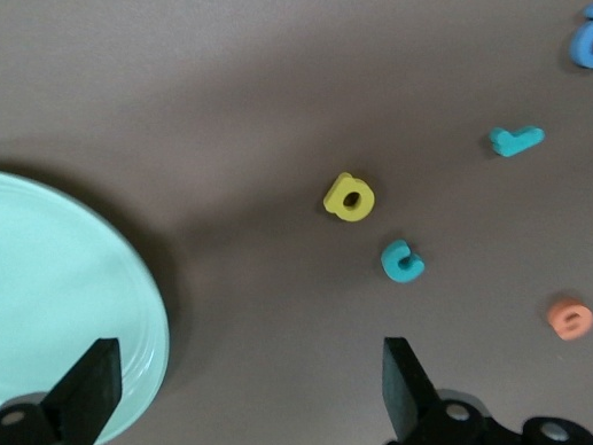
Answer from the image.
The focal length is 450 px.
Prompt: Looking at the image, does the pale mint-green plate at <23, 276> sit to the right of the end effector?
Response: No.

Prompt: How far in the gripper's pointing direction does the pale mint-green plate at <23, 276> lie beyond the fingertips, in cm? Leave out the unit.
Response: 9.3

